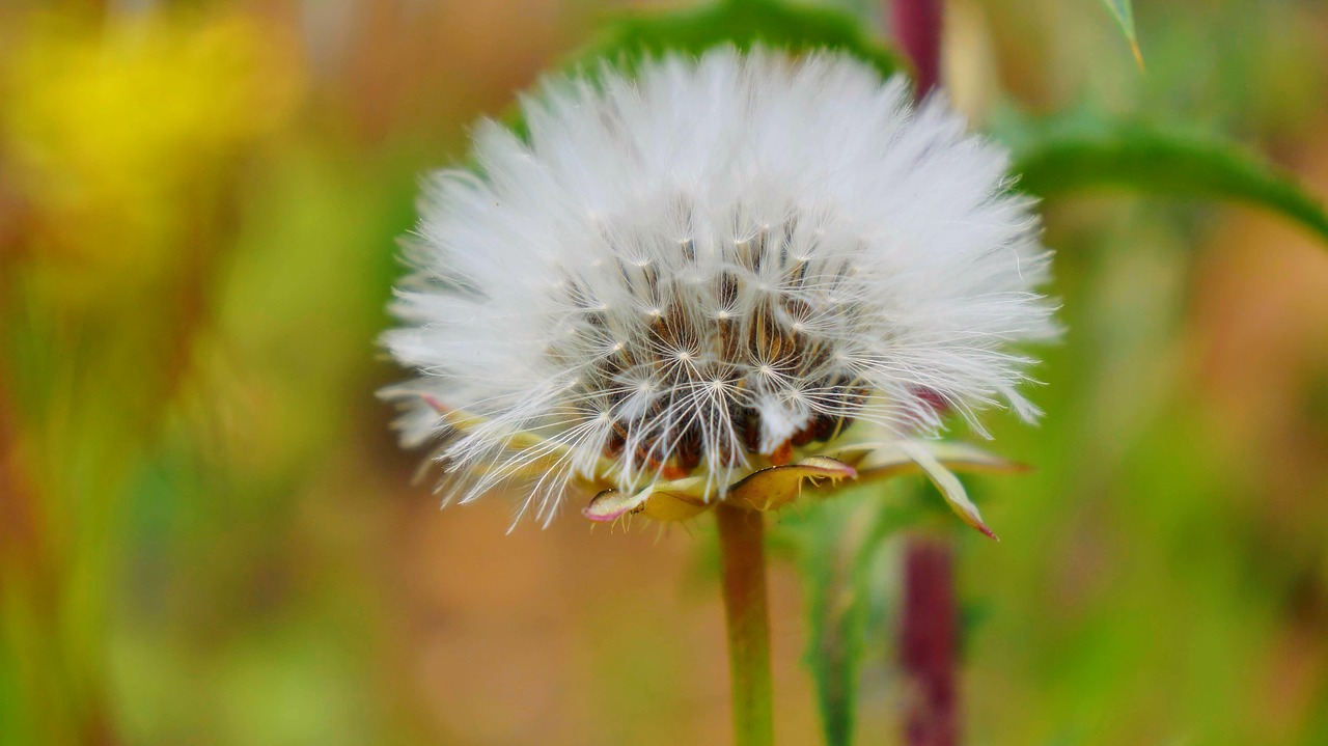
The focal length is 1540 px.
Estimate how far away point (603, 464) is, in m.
0.093
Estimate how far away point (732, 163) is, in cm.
9.1
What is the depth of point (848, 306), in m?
0.093
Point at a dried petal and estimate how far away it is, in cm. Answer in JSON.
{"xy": [786, 482], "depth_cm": 8.3}
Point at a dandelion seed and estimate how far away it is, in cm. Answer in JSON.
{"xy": [710, 283], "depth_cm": 9.1}
